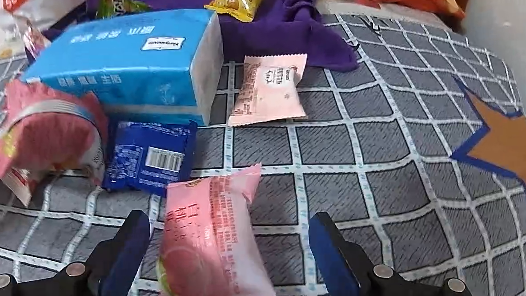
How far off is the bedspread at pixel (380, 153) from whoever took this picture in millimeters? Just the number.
163

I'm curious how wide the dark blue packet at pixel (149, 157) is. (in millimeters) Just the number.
52

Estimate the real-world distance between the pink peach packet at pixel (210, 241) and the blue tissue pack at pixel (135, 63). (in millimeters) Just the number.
116

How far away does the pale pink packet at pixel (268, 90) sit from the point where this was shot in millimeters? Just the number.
189

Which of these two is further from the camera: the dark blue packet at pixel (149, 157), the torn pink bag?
dark blue packet

